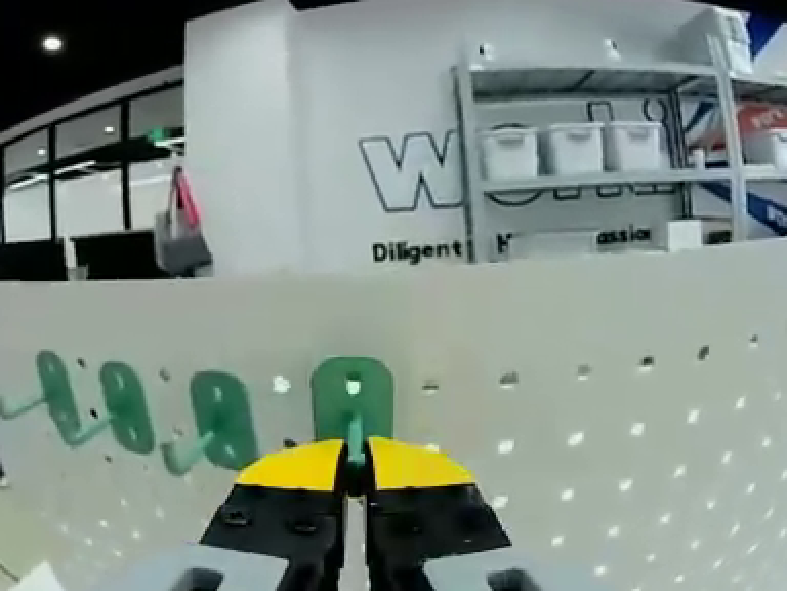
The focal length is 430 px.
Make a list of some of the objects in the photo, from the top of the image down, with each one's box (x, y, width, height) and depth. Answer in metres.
white storage bin: [603, 121, 63, 49], 1.749 m
white storage bin: [543, 123, 62, 53], 1.820 m
white storage bin: [480, 127, 59, 54], 1.908 m
black computer monitor: [72, 232, 98, 49], 3.083 m

